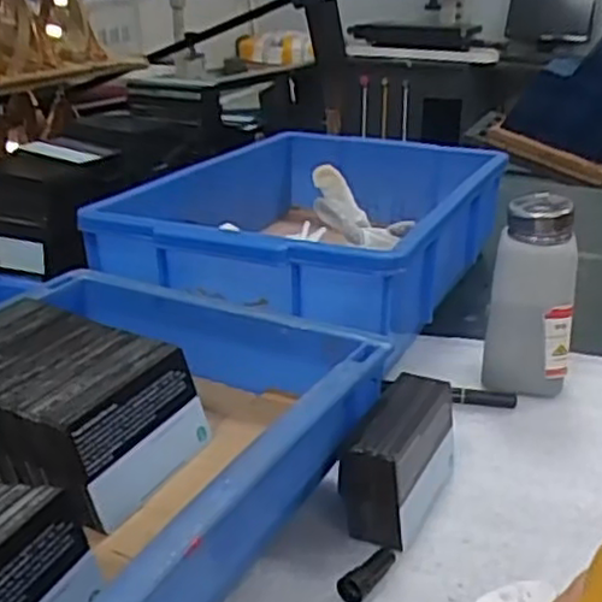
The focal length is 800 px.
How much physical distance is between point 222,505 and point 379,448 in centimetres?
10.6

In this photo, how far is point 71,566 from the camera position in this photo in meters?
0.291

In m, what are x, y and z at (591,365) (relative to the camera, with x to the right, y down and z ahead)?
(0.205, 0.045, 0.559)

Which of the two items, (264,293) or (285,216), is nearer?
(264,293)

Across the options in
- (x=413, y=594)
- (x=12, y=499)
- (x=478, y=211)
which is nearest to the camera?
(x=12, y=499)

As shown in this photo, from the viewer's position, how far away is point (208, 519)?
28.0 centimetres

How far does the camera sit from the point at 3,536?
0.873 feet

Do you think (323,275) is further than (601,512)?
Yes

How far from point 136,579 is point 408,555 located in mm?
170

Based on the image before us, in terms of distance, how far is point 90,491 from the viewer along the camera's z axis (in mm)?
340

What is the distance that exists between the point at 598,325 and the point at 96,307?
1.235 ft

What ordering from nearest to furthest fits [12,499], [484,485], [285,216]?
1. [12,499]
2. [484,485]
3. [285,216]

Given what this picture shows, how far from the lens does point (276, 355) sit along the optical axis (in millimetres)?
440

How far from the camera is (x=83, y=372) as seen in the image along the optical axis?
1.222 feet

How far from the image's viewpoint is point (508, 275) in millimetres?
495

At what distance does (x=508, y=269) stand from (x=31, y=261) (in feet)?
1.251

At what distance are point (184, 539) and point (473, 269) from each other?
0.505m

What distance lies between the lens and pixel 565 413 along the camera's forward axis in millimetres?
503

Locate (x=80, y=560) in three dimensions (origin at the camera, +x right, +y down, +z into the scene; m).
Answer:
(-0.082, 0.097, 0.295)

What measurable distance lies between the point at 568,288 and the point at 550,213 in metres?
0.047

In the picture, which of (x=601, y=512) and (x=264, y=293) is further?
(x=264, y=293)

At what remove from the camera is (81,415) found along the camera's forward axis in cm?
34.1

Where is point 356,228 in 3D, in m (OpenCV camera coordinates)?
(0.047, -0.061, 0.676)
